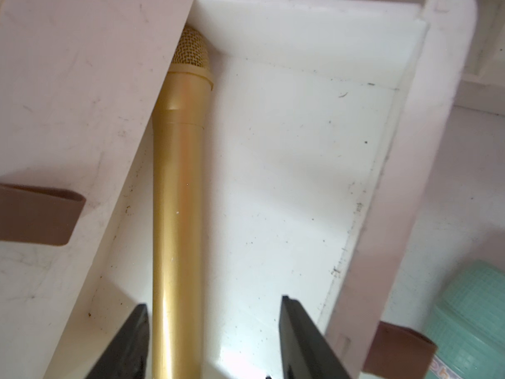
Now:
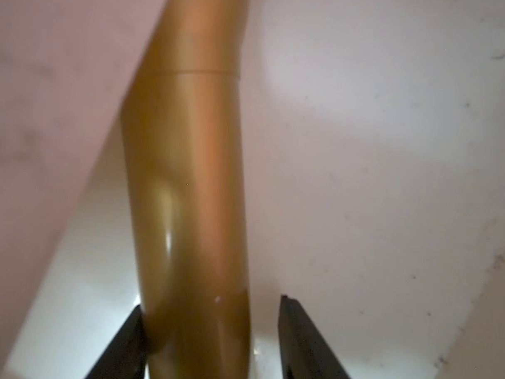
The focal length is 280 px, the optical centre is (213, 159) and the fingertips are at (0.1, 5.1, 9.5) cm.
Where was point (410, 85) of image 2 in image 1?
[299, 116]
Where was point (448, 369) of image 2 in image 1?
[338, 275]
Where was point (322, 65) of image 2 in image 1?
[256, 112]
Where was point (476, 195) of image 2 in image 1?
[341, 169]
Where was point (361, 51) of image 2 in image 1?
[273, 103]
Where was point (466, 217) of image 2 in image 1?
[337, 182]
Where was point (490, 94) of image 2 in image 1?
[340, 115]
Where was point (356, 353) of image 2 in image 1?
[285, 268]
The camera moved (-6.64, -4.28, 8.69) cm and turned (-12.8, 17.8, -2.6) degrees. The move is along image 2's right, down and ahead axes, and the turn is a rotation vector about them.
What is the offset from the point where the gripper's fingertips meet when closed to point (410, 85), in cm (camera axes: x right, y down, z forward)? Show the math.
Match in image 1: (299, 116)
Lens distortion: small
Without the rotation = (299, 116) rotated by (12.8, -17.8, 2.6) degrees = (215, 54)
Shift in x = 215 − 410 = -195 px
Pixels from centre = 215 − 213 = 2 px
Depth = (focal length × move right − pixels from centre × move ahead) / shift = (280 × (-6.64) − 2 × 8.69) / (-195) = (-1859.2 − 17.38) / (-195) = -1876.58 / (-195) = 9.6 cm
Right of the camera = (x − centre x) × depth / focal length = (410 − 213) × 9.6 / 280 = 6.8 cm
Down from the camera = (y − centre y) × depth / focal length = (85 − 159) × 9.6 / 280 = -2.5 cm
From the fingertips = (right, down, depth) − fingertips = (6.8, -2.5, 9.6) − (0.1, 5.1, 9.5) = (6.7, -7.6, 0.1) cm
Is that point where the fingertips would close? no
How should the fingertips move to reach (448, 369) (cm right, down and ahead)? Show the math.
Match in image 1: (338, 275)
Lens distortion: small
Without the rotation = (338, 275) rotated by (12.8, -17.8, 2.6) degrees = (236, 204)
Shift in x = 236 − 448 = -212 px
Pixels from centre = 236 − 213 = 23 px
Depth = (focal length × move right − pixels from centre × move ahead) / shift = (280 × (-6.64) − 23 × 8.69) / (-212) = (-1859.2 − 199.87) / (-212) = -2059.07 / (-212) = 9.7 cm
Right of the camera ≈ 8.2 cm
Down from the camera ≈ 6.8 cm
From the fingertips = (right, down, depth) − fingertips = (8.2, 6.8, 9.7) − (0.1, 5.1, 9.5) = (8.1, 1.7, 0.2) cm
Is that point where the fingertips would close? no
